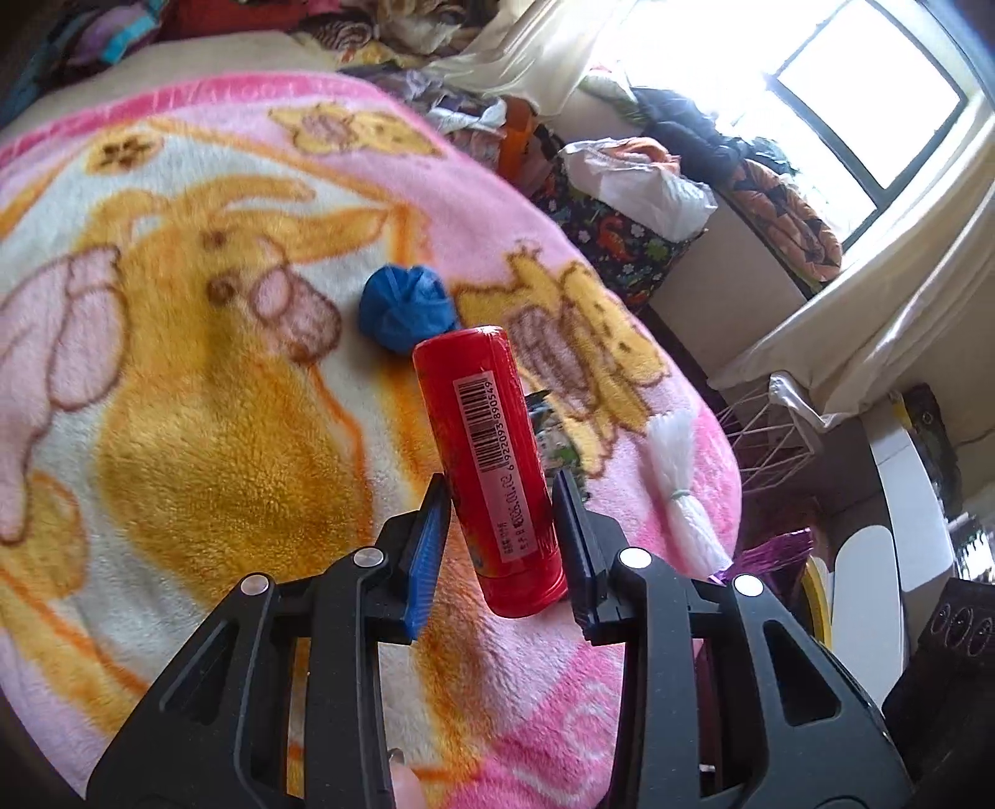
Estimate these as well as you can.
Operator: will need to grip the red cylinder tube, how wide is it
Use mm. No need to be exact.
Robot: 27
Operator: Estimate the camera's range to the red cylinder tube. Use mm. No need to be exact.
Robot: 106
